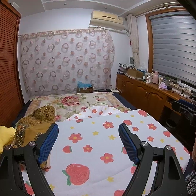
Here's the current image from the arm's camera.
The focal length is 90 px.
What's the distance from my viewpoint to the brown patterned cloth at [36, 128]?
0.28 meters
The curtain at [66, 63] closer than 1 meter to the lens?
no
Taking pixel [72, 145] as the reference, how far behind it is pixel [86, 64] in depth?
1.73 meters
